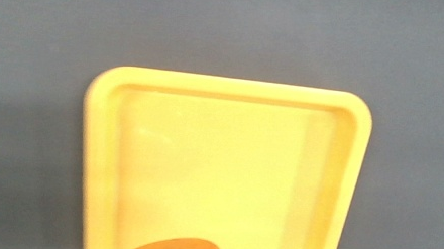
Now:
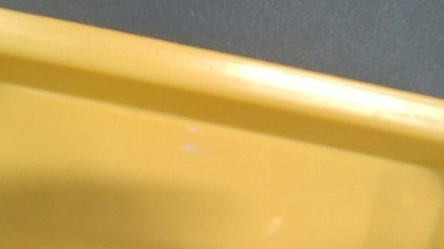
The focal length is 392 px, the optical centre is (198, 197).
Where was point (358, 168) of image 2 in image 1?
[298, 114]
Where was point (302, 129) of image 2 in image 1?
[272, 101]
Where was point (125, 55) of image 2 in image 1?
[202, 82]
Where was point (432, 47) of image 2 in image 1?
[328, 58]
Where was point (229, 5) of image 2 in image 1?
[238, 47]
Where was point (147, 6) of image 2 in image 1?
[202, 50]
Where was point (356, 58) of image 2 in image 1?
[295, 66]
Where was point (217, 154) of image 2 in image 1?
[236, 114]
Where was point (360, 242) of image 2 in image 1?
[300, 146]
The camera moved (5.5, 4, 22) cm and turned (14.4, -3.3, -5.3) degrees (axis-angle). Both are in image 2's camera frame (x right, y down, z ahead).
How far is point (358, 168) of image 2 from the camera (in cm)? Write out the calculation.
Same point in image 1: (298, 114)
Lens distortion: small
Corrected for the turn = (298, 114) rotated by (-14.4, 3.3, 5.3) degrees = (323, 224)
Disparity in y = 224 − 168 = 56 px
Pixels from centre = 224 − 197 = 27 px
Depth = (focal length × move down − pixels from centre × move ahead) / disparity = (392 × 4 − 27 × 22) / 56 = (1568 − 594) / 56 = 974 / 56 = 17.4 cm
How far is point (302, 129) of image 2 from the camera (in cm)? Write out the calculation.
Same point in image 1: (272, 101)
Lens distortion: small
Corrected for the turn = (272, 101) rotated by (-14.4, 3.3, 5.3) degrees = (297, 209)
Disparity in y = 209 − 129 = 80 px
Pixels from centre = 209 − 197 = 12 px
Depth = (focal length × move down − pixels from centre × move ahead) / disparity = (392 × 4 − 12 × 22) / 80 = (1568 − 264) / 80 = 1304 / 80 = 16.3 cm
